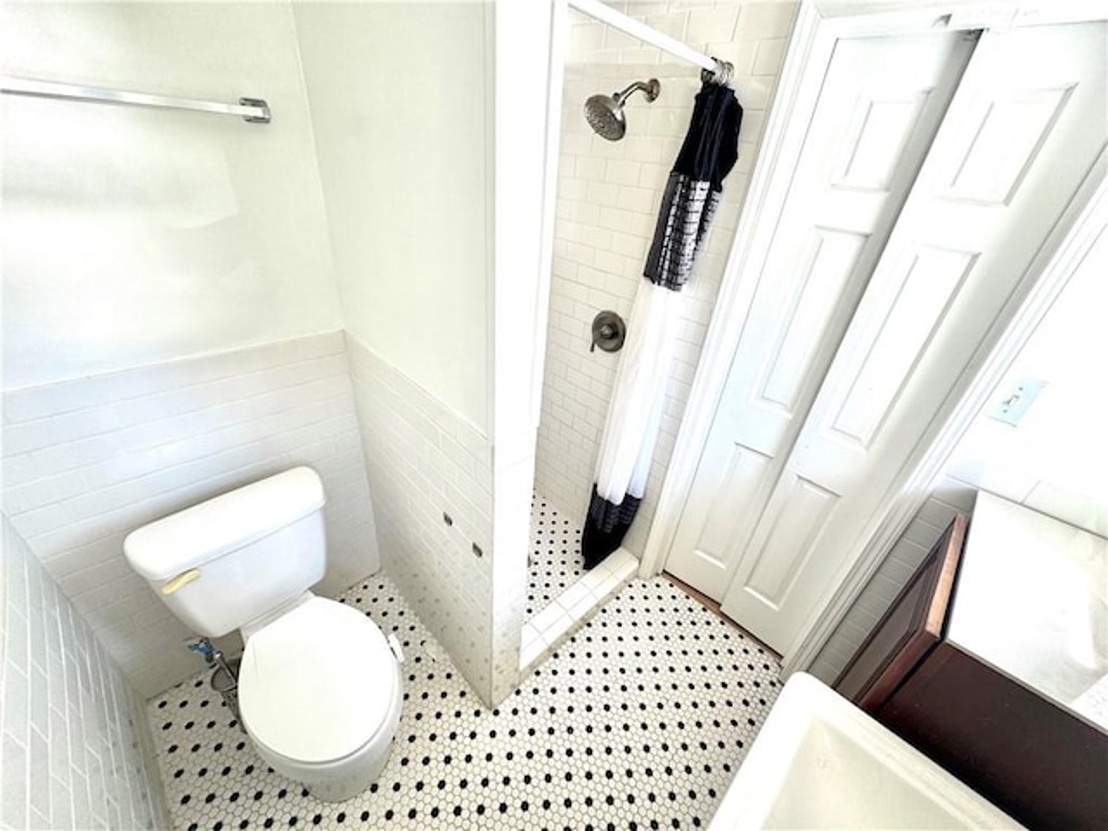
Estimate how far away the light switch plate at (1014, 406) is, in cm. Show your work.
Endpoints: (1033, 378), (1000, 423)
Real size ≈ 12.5 cm
Size in the image = sqrt((1033 - 1000)^2 + (423 - 378)^2) = 56 px
Focal length ≈ 420 px
Depth = focal length * real size / size in the image = 420 * 12.5 / 56 = 93.8 cm
